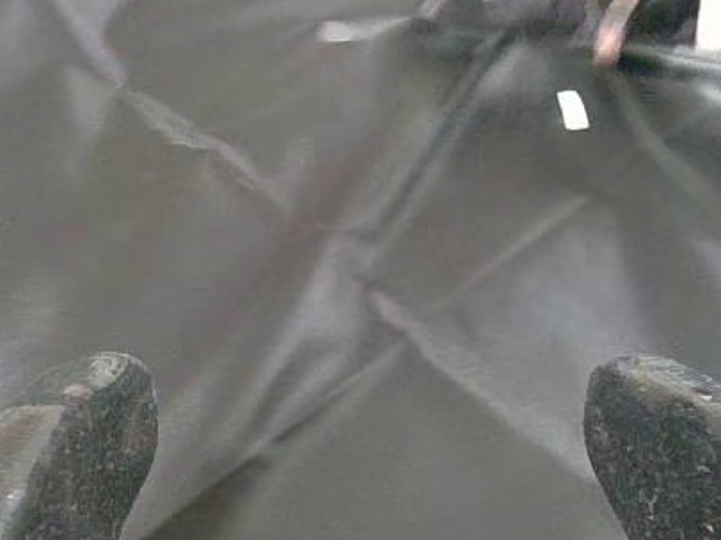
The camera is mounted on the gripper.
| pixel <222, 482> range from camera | 15.1 cm |
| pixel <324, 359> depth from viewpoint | 17.3 cm |
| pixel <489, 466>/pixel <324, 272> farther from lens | pixel <324, 272> |
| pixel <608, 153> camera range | 22.9 cm |
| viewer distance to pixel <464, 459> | 15.7 cm |
